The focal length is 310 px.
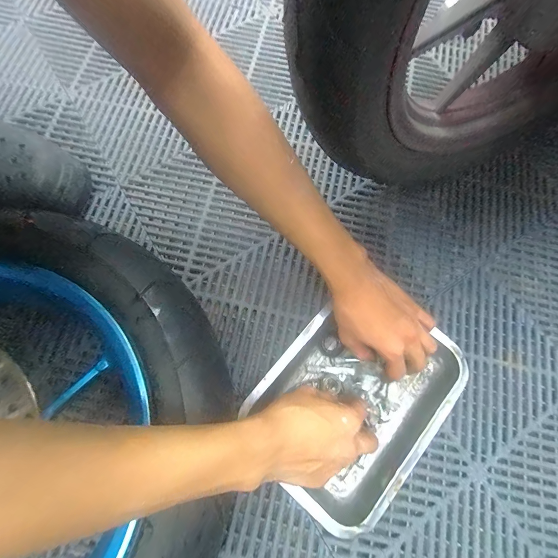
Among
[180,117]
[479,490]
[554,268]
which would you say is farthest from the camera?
[554,268]

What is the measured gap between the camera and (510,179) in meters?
0.503

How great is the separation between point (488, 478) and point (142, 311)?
0.450m

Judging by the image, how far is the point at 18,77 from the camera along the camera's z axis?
0.522 meters

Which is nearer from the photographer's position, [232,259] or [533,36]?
[533,36]

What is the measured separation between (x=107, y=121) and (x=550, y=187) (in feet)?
2.383

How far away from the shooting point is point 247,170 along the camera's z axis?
281 mm

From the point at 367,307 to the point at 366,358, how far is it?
8.2cm

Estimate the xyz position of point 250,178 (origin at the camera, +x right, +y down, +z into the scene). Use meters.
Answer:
(-0.026, -0.091, 0.284)

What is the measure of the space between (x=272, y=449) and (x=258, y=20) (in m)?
0.716

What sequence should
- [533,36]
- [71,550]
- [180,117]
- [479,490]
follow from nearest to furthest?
[180,117]
[533,36]
[71,550]
[479,490]

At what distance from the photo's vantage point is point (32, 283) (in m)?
0.330

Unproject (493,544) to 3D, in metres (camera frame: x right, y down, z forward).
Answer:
(0.250, 0.308, 0.363)

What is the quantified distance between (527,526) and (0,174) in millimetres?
762

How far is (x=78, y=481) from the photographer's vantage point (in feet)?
0.594

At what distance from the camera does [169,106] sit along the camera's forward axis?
0.261 metres

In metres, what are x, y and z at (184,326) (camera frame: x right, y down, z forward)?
(-0.095, 0.047, 0.314)

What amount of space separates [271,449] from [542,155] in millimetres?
624

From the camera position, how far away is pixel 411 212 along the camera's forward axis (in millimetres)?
484

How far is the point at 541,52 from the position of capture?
1.024 feet

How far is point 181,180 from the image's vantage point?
0.480 meters

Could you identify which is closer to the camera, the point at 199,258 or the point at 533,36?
the point at 533,36

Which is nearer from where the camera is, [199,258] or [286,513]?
[286,513]
